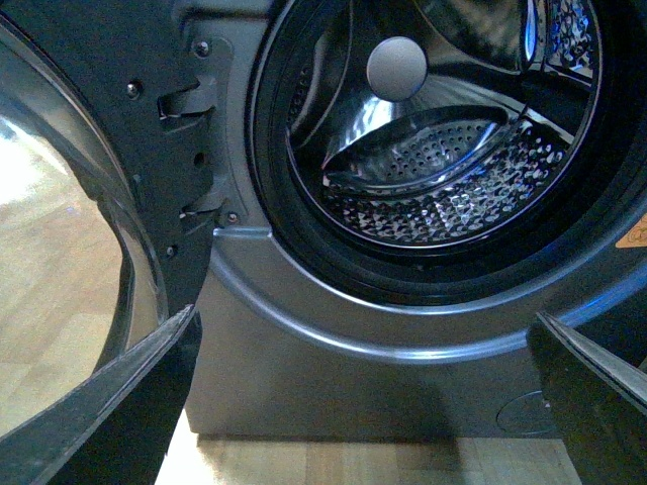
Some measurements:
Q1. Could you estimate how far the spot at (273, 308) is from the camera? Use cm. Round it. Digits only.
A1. 44

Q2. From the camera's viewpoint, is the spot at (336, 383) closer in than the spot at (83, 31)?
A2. No.

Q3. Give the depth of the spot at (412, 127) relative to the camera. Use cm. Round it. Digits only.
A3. 79

